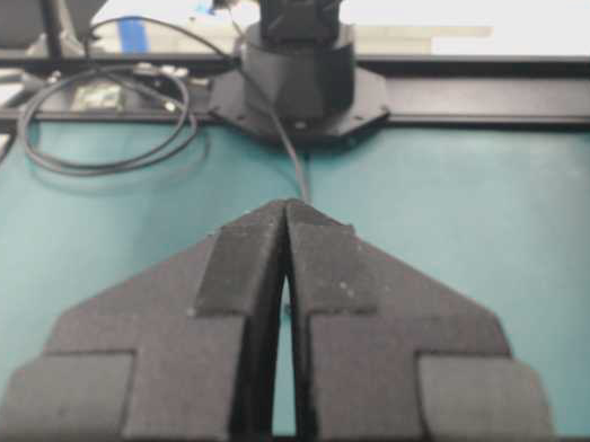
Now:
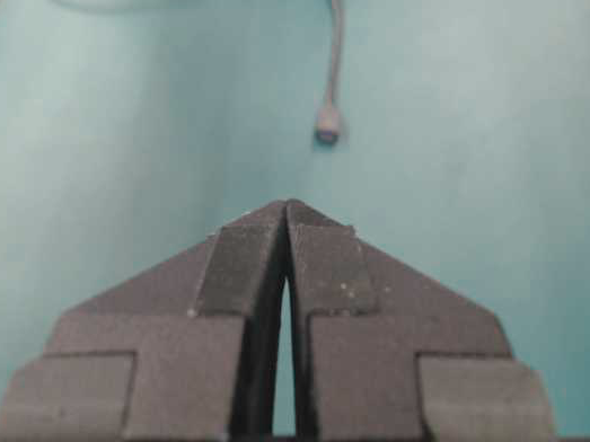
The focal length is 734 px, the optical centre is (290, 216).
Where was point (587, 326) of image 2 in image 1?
out of view
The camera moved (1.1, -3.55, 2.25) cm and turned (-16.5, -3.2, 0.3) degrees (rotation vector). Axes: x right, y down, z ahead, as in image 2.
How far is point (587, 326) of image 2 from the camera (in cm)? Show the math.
In image 1: out of view, so can't triangulate
Depth by eye ≈ 43.3 cm
